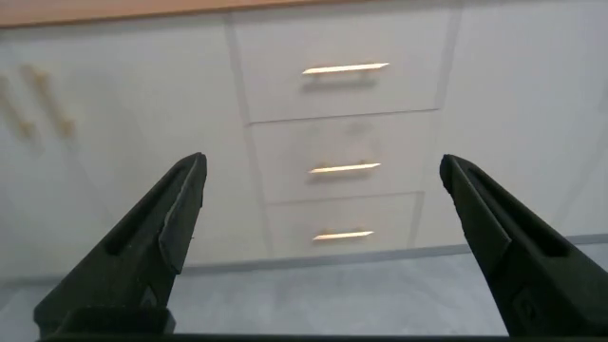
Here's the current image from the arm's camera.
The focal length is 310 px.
Q: is the point at (60, 20) nearer to camera compared to the point at (471, 77)
a. Yes
b. No
A: a.
Q: Guess how far the point at (285, 326) is from the lens.
a. 82.5 cm
b. 50.1 cm
c. 135.7 cm
d. 223.2 cm
A: a.
Q: I'm trying to tell which is farther from the camera, the point at (25, 193) or the point at (332, 259).
a. the point at (332, 259)
b. the point at (25, 193)
A: a.
Q: Give me the direct distance from the point at (332, 259) to the point at (60, 20).
a. 45.8 cm
b. 157.3 cm
c. 84.9 cm
A: c.
Q: How far away does the point at (379, 59) sit from the point where this was shot?
a. 100.6 cm
b. 32.0 cm
c. 178.5 cm
d. 56.7 cm
A: d.
Q: What's the spatial distance between the point at (23, 108) and the point at (285, 326)?
a. 35.1 cm
b. 76.1 cm
A: b.
Q: distance from camera to the point at (23, 108)?
a. 58.7 cm
b. 124.3 cm
A: a.
